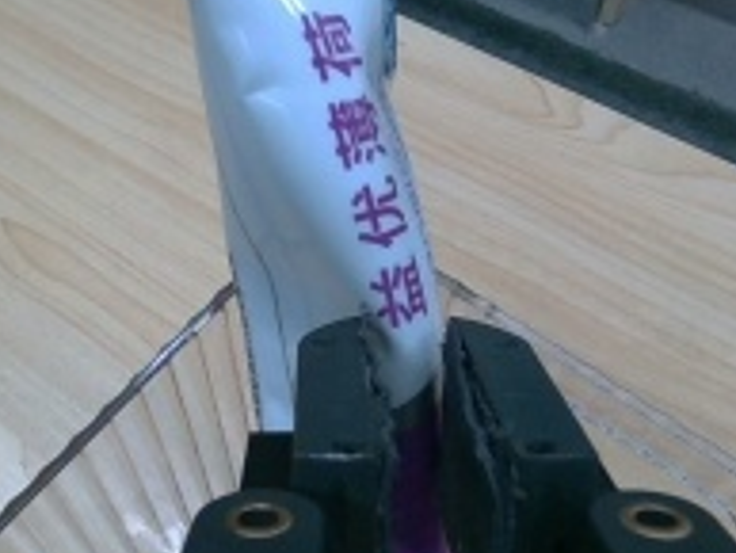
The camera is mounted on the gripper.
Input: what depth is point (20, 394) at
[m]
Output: Depth: 0.241 m.
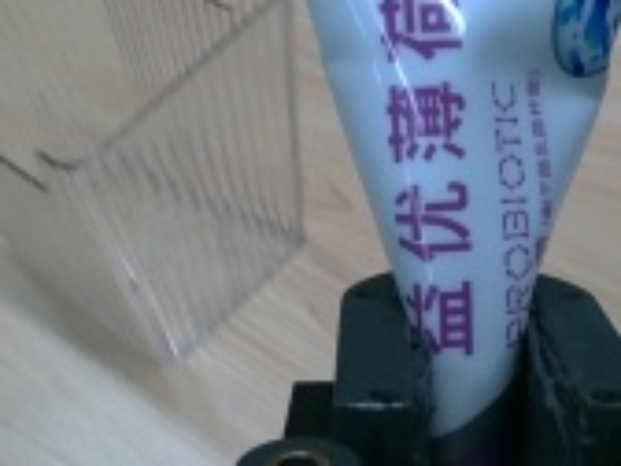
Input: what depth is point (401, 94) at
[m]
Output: Depth: 0.079 m.
